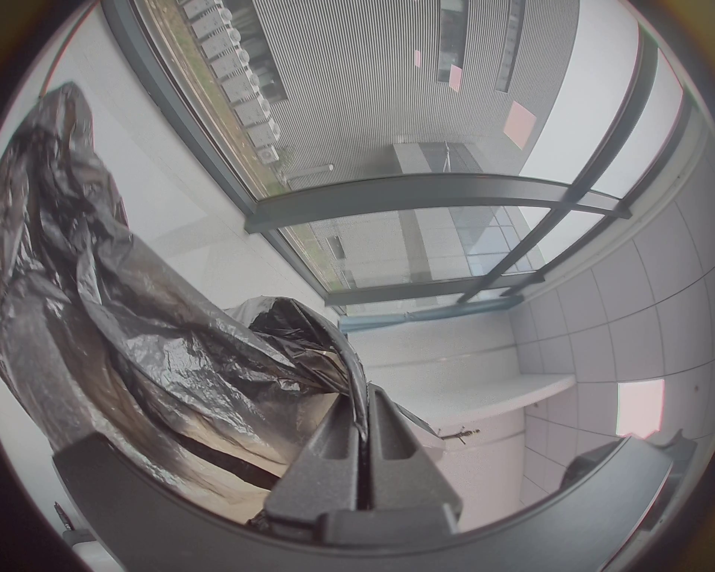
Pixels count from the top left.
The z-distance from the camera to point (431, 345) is 2773 mm.
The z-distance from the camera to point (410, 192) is 849 mm.
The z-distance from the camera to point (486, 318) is 2811 mm.
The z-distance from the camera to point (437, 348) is 2750 mm.
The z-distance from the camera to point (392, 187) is 867 mm.
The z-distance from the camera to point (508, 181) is 814 mm.
